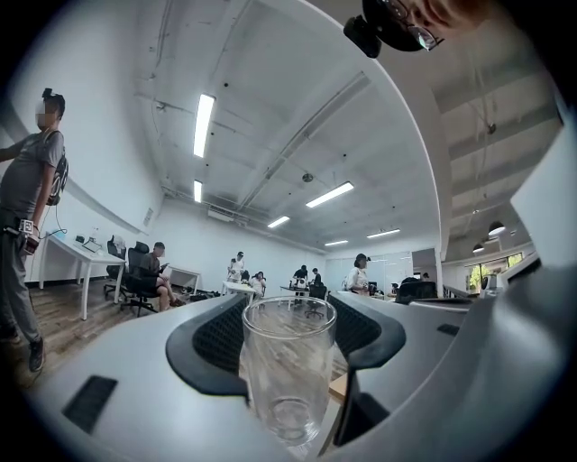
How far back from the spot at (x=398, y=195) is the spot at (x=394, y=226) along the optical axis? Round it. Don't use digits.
one hundred forty-one centimetres

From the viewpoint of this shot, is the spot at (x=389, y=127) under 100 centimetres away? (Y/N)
N

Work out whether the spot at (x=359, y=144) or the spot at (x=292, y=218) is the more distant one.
the spot at (x=292, y=218)

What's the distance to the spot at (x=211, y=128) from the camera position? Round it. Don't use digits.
two hundred six centimetres

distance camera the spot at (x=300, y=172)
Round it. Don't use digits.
three hundred thirty centimetres

